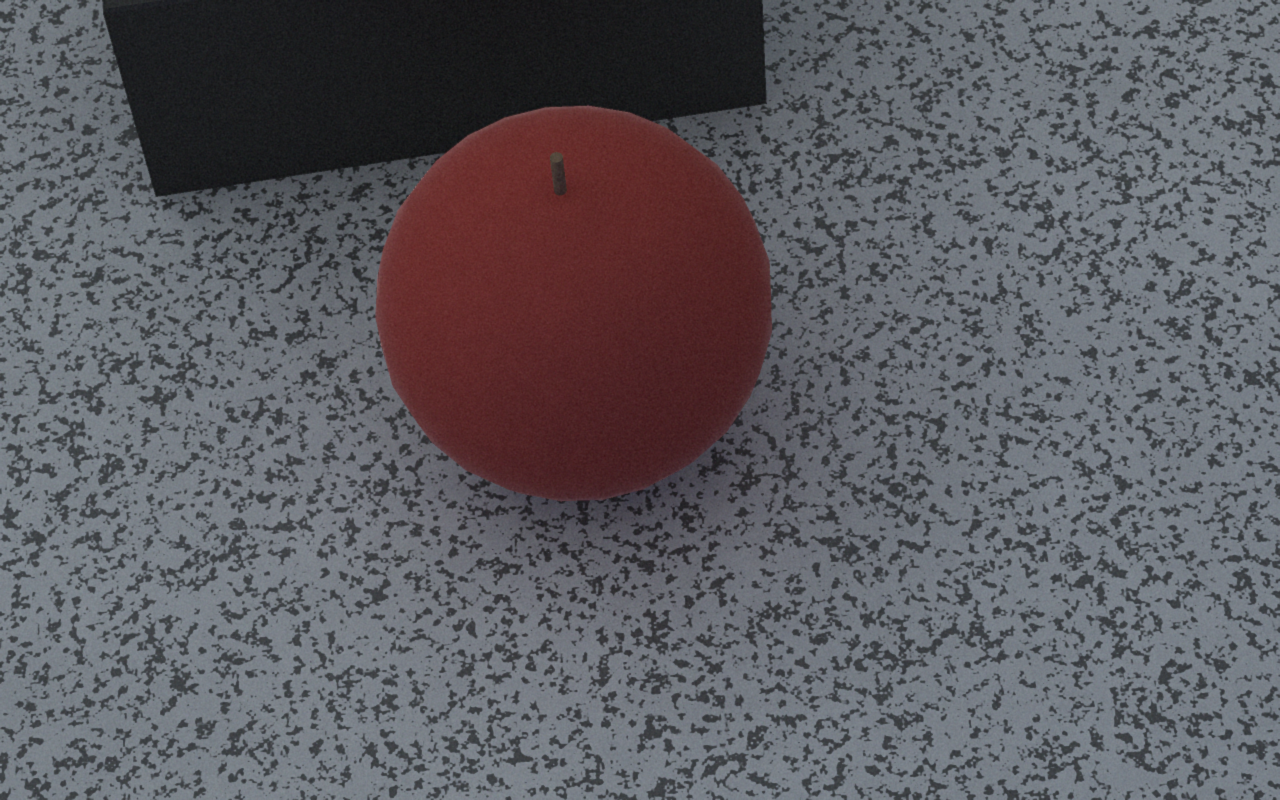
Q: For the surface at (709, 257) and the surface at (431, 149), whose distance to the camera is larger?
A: the surface at (431, 149)
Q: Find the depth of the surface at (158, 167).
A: approx. 729 millimeters
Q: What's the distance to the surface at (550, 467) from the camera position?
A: approx. 646 millimeters
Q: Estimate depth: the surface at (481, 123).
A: approx. 733 millimeters
